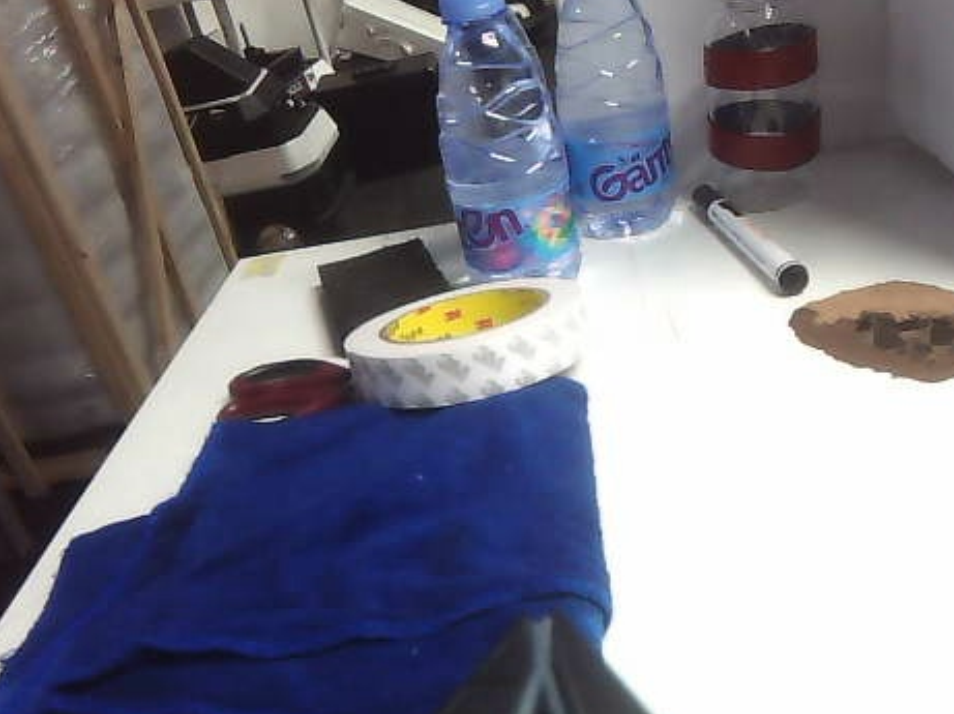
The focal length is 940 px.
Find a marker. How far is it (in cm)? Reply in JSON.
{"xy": [785, 274], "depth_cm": 48.7}
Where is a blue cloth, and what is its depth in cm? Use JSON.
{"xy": [239, 648], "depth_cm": 32.9}
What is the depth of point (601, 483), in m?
0.386
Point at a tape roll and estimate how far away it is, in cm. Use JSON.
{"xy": [477, 342], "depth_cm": 41.6}
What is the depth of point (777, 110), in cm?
57.6
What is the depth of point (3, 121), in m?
1.173
